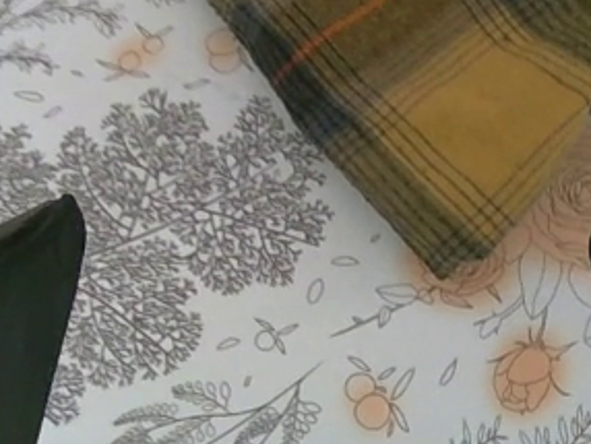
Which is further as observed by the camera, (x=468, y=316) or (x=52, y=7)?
(x=52, y=7)

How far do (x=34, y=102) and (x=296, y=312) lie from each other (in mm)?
106

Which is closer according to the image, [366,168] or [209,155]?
[366,168]

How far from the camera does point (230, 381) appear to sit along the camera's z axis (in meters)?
0.242

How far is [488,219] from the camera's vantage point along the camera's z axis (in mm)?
216

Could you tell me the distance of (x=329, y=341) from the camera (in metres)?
0.242

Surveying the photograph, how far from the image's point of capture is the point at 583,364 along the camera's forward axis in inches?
9.31

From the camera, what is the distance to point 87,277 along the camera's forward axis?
249 millimetres

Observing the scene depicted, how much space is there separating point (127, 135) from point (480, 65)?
0.110 m

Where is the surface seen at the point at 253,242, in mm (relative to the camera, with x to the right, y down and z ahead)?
(-12, 6, 248)

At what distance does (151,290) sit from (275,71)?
0.074 metres

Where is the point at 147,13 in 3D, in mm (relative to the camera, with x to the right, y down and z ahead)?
(-48, -68, 261)

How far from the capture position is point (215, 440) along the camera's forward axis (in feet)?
0.788

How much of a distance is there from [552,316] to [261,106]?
0.108 metres

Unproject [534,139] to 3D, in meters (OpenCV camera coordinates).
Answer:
(0.065, -0.022, 0.216)

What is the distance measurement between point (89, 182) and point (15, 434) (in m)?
0.134

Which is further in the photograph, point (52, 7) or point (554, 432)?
point (52, 7)

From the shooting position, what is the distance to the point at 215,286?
24.7cm

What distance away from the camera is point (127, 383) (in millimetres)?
244

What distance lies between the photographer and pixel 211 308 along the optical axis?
246 mm

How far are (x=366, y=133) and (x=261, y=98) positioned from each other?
4.2cm
